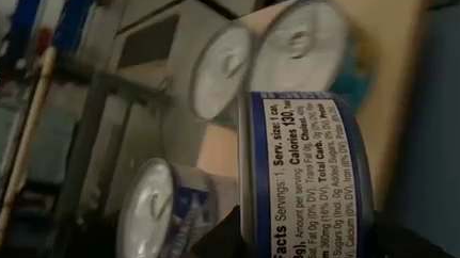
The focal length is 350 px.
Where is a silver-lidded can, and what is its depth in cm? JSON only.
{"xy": [224, 61], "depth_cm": 27.8}
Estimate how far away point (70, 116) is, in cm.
235.0
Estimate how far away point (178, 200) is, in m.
0.222
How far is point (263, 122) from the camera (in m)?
0.090
